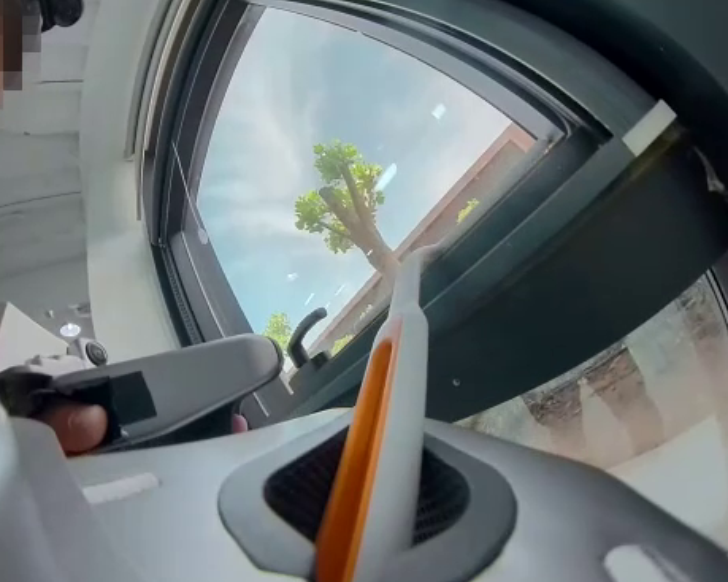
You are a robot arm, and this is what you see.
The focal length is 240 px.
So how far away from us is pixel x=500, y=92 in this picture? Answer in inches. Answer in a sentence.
It's about 5 inches away.
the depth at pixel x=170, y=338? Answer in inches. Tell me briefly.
Approximately 25 inches.
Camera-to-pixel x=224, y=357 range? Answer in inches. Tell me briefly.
Approximately 4 inches.
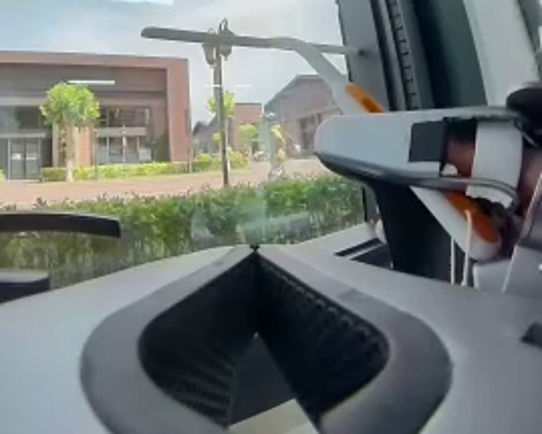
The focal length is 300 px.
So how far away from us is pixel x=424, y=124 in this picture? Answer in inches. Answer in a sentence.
It's about 5 inches away.
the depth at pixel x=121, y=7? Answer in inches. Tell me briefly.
Approximately 8 inches.
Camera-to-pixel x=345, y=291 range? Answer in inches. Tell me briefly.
Approximately 3 inches.
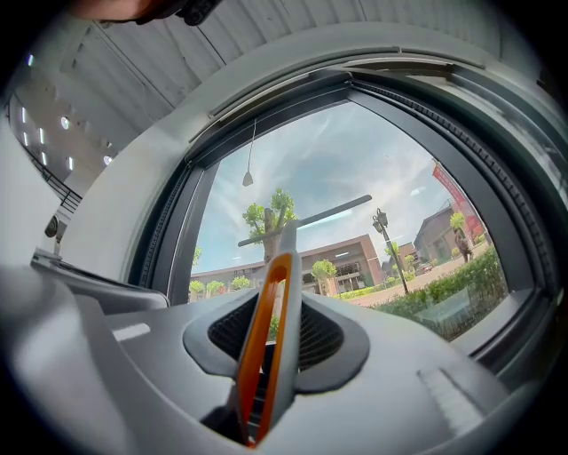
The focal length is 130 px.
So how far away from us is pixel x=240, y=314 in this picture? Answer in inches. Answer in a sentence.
It's about 3 inches away.
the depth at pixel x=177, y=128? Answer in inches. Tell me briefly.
Approximately 22 inches.
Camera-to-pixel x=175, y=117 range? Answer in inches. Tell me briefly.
Approximately 22 inches.
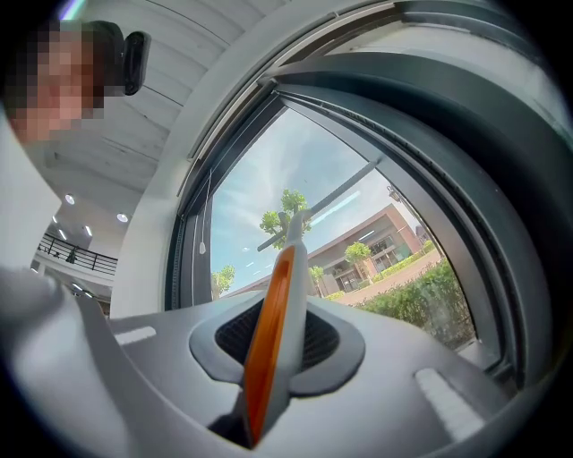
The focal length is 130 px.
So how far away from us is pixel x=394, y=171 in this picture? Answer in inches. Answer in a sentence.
It's about 5 inches away.
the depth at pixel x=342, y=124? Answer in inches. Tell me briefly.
Approximately 7 inches.
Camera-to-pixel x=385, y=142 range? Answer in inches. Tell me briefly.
Approximately 4 inches.
